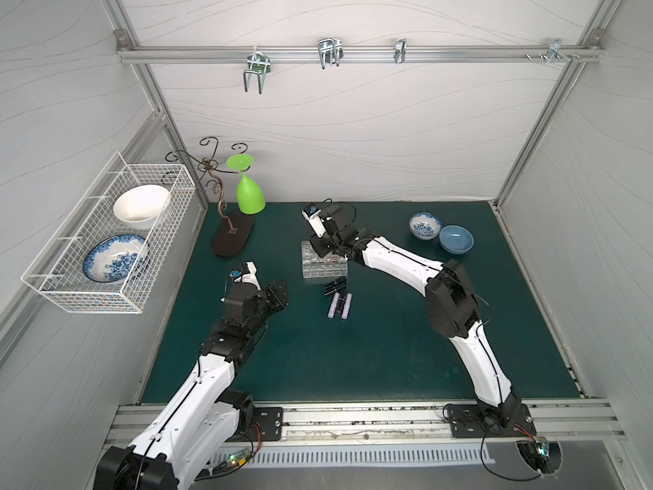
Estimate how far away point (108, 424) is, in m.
0.744
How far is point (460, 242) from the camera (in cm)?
110.8
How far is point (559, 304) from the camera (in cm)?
95.9
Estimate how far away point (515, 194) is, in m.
1.215
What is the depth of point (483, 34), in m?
0.819
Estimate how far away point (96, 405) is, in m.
0.695
